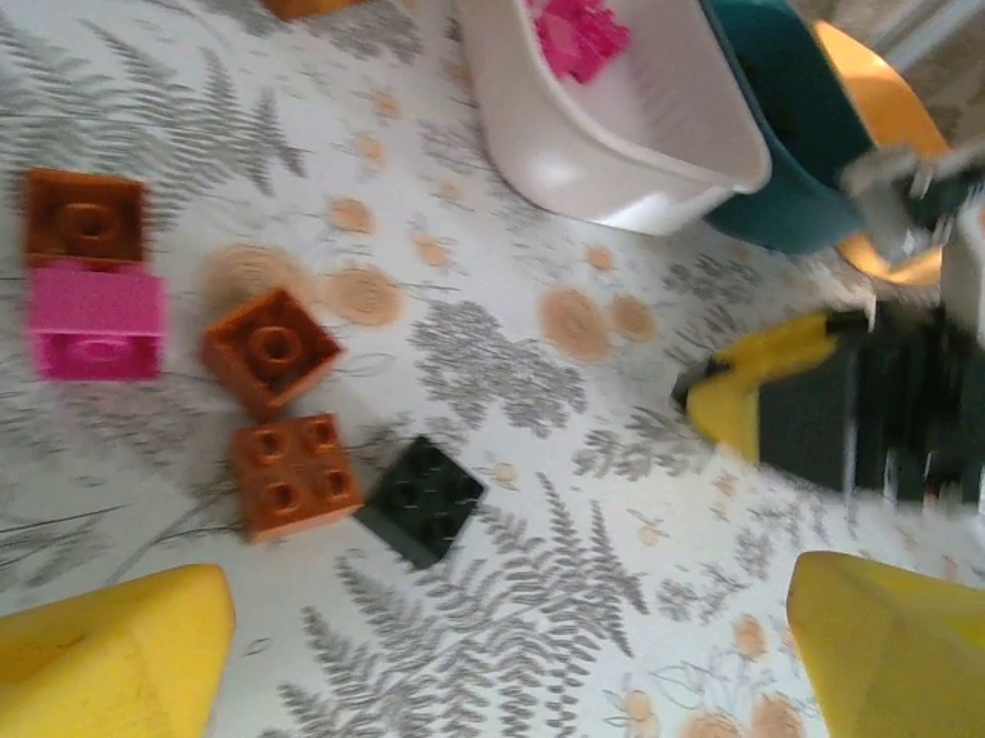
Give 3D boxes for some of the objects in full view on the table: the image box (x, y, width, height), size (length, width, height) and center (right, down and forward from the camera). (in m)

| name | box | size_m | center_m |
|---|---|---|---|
| black toy brick | [356, 437, 129, 132] | [0.031, 0.031, 0.023] | [-0.026, 0.046, 0.202] |
| orange toy brick | [202, 289, 141, 134] | [0.035, 0.034, 0.025] | [-0.074, -0.002, 0.197] |

